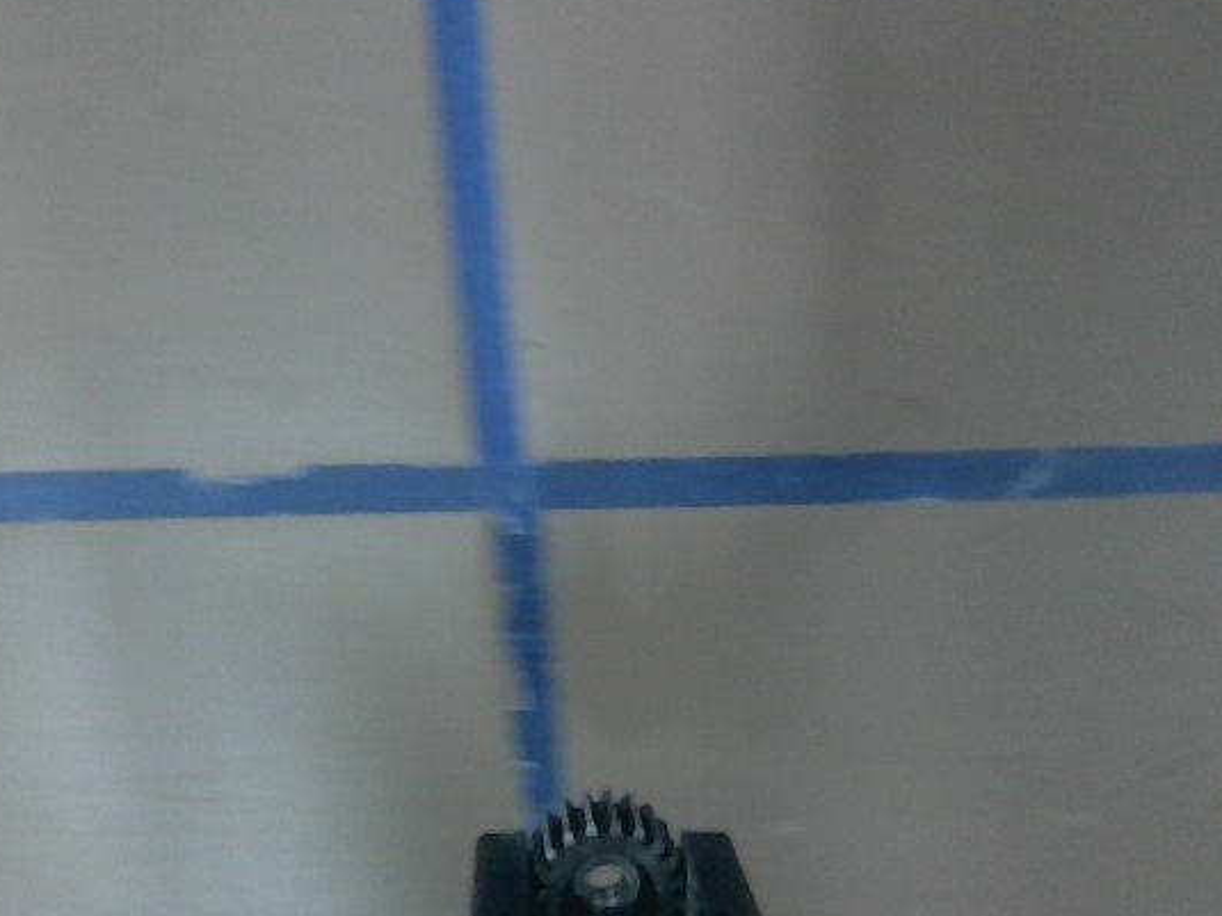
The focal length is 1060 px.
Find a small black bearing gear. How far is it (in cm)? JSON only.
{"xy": [608, 857], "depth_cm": 14.7}
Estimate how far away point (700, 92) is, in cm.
19.7
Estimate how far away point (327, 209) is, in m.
0.202
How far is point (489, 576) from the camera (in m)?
0.215
